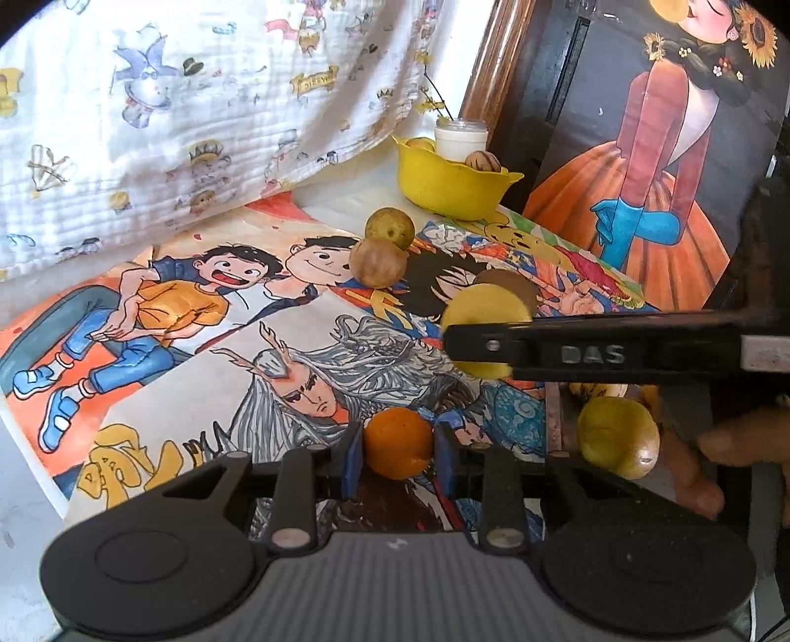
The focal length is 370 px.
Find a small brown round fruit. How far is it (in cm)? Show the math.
Location: (376, 261)
Endpoints: (349, 259), (406, 268)
Size in the image = √((406 − 349)² + (268 − 259)²) = 58 px
Actual size ≈ 4.8 cm
Distance = focal length × actual size ÷ size in the image = 370 × 4.8 ÷ 58 = 30.6 cm
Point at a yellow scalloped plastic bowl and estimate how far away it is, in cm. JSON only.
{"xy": [454, 190], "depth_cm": 48.9}
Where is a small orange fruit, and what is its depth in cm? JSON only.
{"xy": [399, 440], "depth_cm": 14.0}
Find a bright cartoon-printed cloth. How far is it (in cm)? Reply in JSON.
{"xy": [143, 116], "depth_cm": 16.0}
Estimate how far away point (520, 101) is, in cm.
70.7
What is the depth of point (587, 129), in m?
0.68
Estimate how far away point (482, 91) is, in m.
0.55
